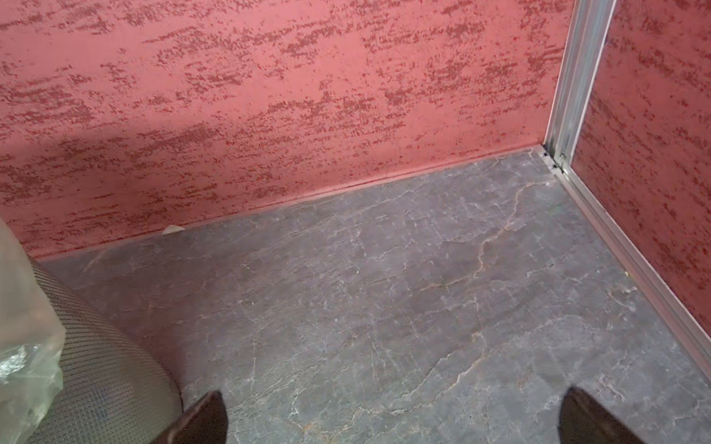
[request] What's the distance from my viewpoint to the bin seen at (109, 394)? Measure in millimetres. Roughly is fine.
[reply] 278
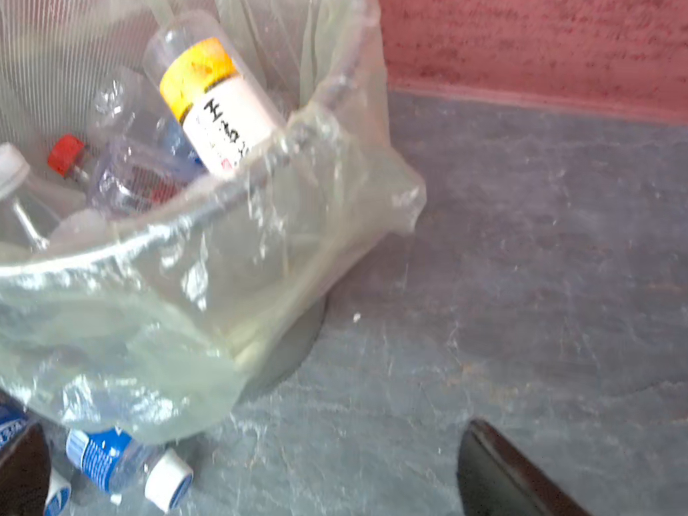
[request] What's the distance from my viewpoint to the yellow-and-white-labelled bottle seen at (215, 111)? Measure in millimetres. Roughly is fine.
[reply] 248
